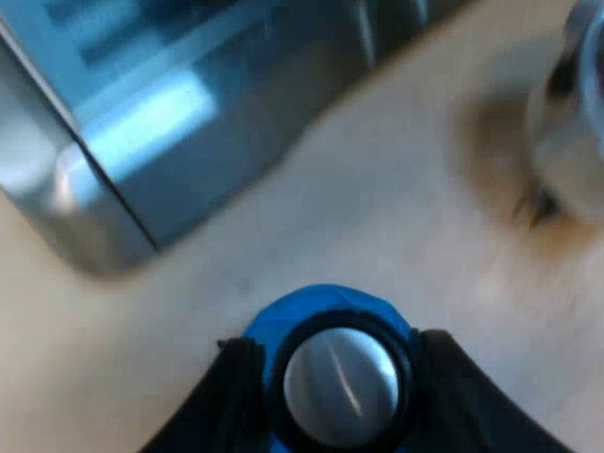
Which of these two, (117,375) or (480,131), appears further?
(480,131)

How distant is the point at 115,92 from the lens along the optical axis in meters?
0.17

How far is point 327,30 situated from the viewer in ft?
0.61

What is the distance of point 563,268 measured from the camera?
0.22 metres

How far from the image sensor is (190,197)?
0.637ft

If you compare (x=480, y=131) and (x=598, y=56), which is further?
(x=480, y=131)

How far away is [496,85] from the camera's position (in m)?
0.24

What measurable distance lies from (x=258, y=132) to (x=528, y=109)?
0.08 meters

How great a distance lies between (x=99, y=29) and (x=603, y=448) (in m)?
0.20

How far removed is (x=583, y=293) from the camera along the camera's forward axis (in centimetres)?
21.9

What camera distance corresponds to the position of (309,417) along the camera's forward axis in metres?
0.10

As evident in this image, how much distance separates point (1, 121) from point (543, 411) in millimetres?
183

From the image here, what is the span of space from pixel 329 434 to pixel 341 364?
0.01 m

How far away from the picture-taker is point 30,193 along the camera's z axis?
0.17m

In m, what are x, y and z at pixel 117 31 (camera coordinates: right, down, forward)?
(-0.050, -0.053, 0.177)

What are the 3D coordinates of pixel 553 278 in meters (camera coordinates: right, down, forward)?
(0.087, 0.018, 0.221)

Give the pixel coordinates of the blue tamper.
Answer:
(331,303)

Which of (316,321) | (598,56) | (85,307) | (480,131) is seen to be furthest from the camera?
(480,131)
